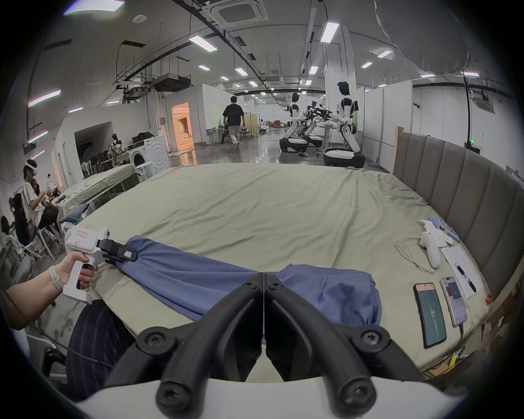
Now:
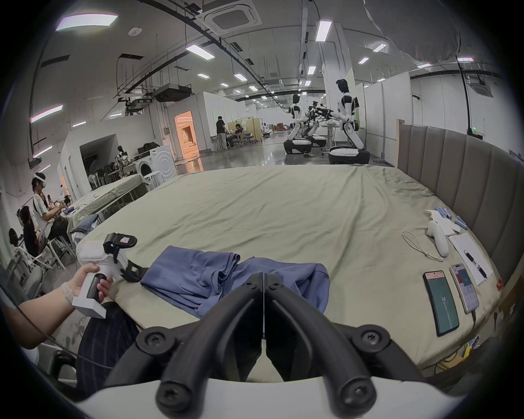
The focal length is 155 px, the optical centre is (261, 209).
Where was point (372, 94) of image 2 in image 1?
[372, 98]
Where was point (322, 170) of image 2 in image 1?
[318, 171]
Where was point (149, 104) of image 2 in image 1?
[147, 93]
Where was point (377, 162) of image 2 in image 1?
[372, 166]
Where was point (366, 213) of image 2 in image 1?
[359, 219]
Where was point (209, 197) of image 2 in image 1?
[201, 193]
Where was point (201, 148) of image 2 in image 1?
[195, 140]
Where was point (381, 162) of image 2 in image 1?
[376, 167]
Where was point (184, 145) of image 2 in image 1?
[179, 136]
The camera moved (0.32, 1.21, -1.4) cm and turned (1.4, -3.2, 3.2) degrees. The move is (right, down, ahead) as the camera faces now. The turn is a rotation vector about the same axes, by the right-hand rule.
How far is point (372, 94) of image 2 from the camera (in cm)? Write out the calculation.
In image 1: (372, 98)
Lens distortion: too large to triangulate
Depth ≈ 234.1 cm
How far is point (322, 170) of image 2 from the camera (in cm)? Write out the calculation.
In image 1: (318, 171)
Lens distortion: small
With the camera's turn undone = (318, 171) rotated by (-1.4, 3.2, -3.2) degrees = (325, 171)
Disparity in x = 325 - 322 = 3 px, too small to triangulate
Depth ≈ 91.8 cm
